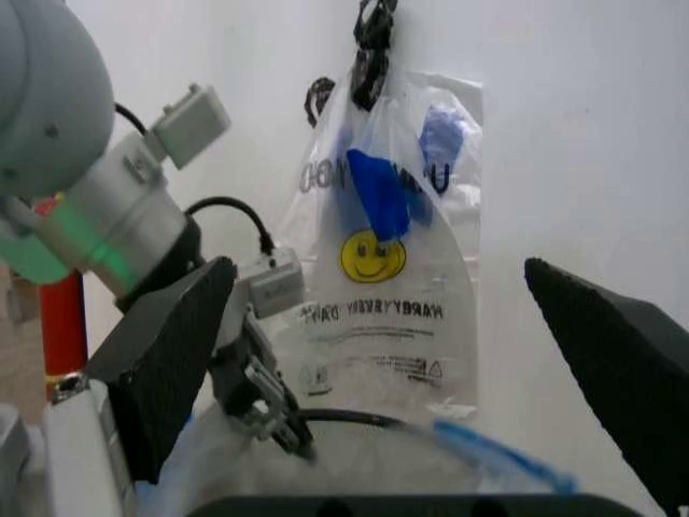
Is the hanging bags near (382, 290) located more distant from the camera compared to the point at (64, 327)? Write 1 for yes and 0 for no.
0
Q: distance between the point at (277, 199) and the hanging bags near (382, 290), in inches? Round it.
About 8 in.
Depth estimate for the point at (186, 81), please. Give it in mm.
That's 662 mm.
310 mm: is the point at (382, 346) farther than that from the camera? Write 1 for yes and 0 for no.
1
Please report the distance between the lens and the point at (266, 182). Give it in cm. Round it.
That's 59 cm.
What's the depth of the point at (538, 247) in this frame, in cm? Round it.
The point at (538, 247) sits about 42 cm away.
